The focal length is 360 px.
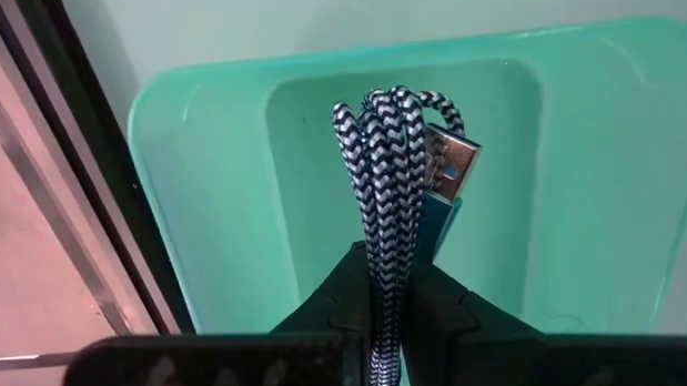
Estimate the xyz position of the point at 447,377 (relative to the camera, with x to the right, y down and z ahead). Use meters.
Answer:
(0.017, 0.031, 0.059)

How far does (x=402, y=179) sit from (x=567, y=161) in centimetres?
8.6

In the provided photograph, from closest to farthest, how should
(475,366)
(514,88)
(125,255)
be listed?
1. (475,366)
2. (514,88)
3. (125,255)

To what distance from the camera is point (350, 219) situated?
0.489 ft

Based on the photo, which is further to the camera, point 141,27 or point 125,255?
point 125,255

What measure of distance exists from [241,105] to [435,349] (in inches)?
4.45

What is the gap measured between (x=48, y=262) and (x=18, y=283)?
3.1cm

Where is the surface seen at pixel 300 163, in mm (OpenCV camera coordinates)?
(-17, -12, 144)

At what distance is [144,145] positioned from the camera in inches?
6.04

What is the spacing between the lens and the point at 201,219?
16.1cm

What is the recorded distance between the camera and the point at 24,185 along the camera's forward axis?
17.3 centimetres

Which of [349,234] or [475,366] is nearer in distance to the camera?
[475,366]

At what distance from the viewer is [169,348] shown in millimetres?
34

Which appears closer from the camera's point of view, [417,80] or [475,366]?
[475,366]

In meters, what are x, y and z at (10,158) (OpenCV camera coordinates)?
(-0.153, -0.016, 0.167)

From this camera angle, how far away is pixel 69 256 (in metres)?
0.187

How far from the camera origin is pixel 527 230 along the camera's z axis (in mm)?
138

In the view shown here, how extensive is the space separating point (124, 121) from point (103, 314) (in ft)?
0.383

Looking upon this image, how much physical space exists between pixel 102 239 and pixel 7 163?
2.10 inches

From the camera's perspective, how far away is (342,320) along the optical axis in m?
0.062

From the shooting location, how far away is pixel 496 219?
0.455 ft

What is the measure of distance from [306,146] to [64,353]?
0.210 metres

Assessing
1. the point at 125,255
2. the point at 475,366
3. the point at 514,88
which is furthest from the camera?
the point at 125,255
